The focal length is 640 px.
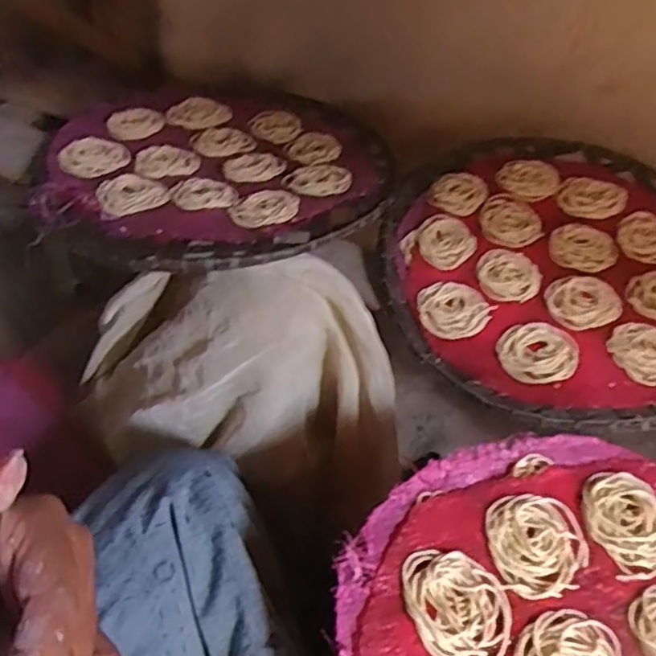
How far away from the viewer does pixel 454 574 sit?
1.353ft

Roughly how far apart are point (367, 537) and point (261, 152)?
529mm

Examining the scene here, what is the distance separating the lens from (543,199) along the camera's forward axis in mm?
782

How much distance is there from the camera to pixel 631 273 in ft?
2.353

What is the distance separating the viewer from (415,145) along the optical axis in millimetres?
1112

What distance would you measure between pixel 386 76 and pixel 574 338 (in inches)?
43.74

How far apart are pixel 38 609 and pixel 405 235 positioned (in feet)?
1.940

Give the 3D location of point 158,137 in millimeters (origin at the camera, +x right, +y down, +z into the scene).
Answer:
(-212, -239, 799)

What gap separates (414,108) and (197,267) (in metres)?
0.640

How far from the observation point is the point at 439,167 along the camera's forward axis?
0.801m

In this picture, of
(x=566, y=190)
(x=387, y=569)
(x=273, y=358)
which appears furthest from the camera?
(x=566, y=190)

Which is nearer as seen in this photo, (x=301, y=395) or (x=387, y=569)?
(x=387, y=569)

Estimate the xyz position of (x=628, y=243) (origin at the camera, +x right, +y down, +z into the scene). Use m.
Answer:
(0.348, -0.098, 0.738)

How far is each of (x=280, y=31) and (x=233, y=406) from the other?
93.0 cm

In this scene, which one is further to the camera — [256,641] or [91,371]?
[91,371]

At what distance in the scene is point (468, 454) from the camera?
476mm

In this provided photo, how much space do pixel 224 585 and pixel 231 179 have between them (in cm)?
46.1

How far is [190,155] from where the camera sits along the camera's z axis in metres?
0.766

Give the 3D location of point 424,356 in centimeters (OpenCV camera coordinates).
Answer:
(9.5, 2.8, 62.9)

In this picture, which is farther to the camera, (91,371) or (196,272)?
(91,371)

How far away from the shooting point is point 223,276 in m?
0.593

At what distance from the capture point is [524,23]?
39.60 inches

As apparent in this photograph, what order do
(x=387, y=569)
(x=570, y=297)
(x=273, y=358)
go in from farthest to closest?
(x=570, y=297) > (x=273, y=358) > (x=387, y=569)
